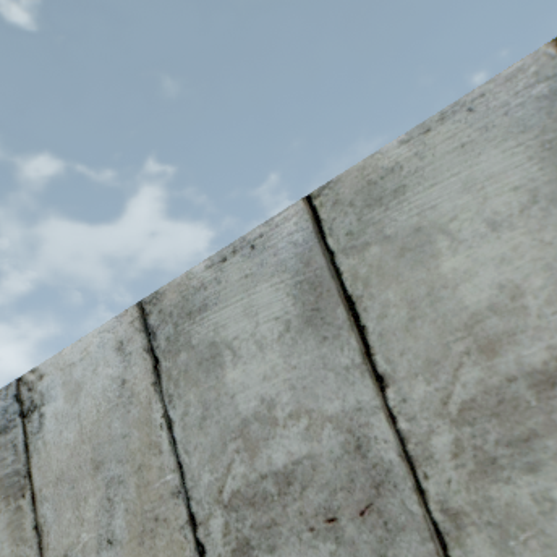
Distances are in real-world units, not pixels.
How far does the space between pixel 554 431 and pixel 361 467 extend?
764 mm

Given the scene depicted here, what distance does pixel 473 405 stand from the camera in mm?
2011

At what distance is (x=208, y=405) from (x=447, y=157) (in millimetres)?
1657

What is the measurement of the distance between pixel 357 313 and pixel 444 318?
389 millimetres

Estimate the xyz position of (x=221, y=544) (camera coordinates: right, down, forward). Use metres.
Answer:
(-0.28, 1.31, 2.43)

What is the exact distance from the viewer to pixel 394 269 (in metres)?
2.32

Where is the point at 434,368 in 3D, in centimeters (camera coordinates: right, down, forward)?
(64, 38, 212)

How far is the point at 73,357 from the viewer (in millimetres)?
3290

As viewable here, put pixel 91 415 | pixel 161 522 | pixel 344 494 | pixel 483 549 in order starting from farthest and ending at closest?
pixel 91 415 > pixel 161 522 > pixel 344 494 > pixel 483 549

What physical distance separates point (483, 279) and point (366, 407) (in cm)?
72

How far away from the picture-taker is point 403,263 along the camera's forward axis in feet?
7.55

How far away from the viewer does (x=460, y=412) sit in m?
2.03

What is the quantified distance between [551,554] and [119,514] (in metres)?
2.16

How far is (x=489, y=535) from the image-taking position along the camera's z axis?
1870mm

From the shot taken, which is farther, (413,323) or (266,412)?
(266,412)

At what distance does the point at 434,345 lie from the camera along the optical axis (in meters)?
2.14

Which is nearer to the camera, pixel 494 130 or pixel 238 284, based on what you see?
pixel 494 130

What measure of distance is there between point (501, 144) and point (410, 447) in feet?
4.28

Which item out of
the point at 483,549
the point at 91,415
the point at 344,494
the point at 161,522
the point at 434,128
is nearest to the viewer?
the point at 483,549

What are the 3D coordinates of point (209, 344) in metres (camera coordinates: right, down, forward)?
(-0.37, 0.36, 2.75)

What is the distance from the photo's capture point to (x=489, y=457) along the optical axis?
1.94 m

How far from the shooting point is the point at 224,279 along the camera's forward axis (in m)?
2.80
